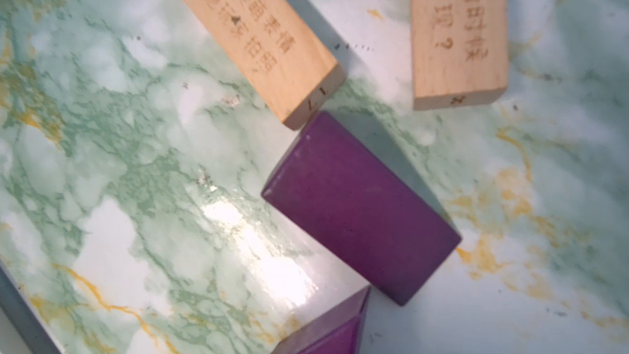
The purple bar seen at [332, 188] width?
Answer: 1.1 in.
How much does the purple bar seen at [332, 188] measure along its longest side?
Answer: 2.3 in.
